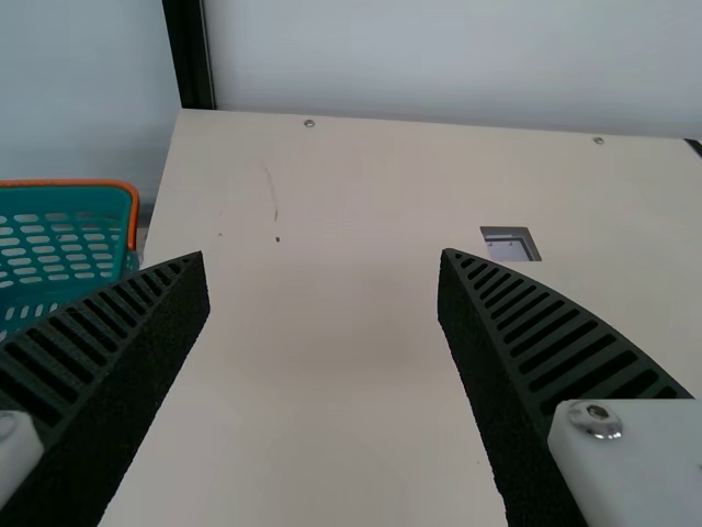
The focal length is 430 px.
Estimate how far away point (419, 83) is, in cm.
61.1
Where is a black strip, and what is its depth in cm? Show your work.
Position in the image: (191, 66)
Edge pixels: (172, 57), (207, 51)
Apparent size = sqrt((207 - 172)^2 + (57 - 51)^2) = 36 px
True size: about 4.1 cm
Depth = focal length * true size / apparent size = 430 * 4.1 / 36 = 49.0 cm
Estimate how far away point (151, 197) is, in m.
0.721
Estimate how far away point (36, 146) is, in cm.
63.3
